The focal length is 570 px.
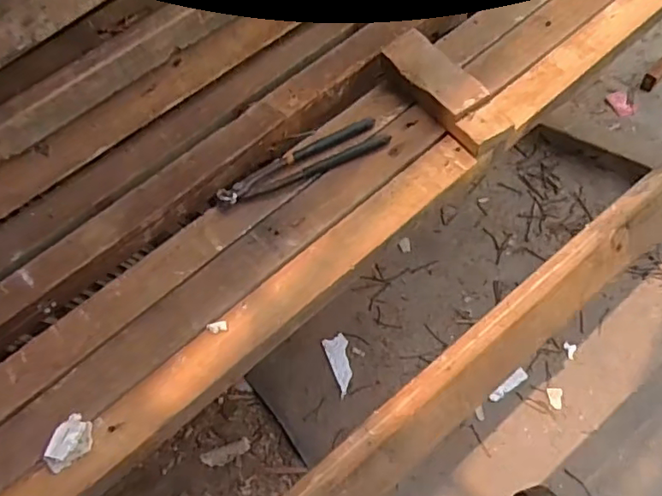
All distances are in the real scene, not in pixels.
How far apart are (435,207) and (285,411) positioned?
0.678 m

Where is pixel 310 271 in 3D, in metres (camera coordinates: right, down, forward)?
(-0.024, 0.027, 0.661)

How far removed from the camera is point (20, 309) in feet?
2.201

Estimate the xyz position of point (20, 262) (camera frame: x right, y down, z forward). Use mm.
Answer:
(-387, 19, 716)

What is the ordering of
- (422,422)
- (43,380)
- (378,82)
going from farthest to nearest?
1. (378,82)
2. (43,380)
3. (422,422)

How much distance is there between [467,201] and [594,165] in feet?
1.239

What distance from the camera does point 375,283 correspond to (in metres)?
1.494

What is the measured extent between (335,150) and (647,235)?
0.376 m

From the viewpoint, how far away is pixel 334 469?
1.746 ft

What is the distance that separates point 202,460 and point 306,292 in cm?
85.0

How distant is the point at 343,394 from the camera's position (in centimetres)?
135.1

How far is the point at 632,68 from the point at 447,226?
33.73 inches

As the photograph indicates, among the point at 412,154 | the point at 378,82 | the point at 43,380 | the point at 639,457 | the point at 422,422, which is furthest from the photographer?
the point at 639,457

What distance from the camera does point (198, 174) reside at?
0.732 m

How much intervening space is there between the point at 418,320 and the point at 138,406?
95.9 centimetres

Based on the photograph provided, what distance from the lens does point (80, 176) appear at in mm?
767

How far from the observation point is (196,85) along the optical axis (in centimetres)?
80.8

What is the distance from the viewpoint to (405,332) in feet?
4.716

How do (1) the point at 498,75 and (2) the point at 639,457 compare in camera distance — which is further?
(2) the point at 639,457

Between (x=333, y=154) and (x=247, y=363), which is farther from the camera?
(x=333, y=154)

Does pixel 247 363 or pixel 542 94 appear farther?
pixel 542 94

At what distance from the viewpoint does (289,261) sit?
2.158 ft

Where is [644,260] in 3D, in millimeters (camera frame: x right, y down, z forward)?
(796, 32, 1459)
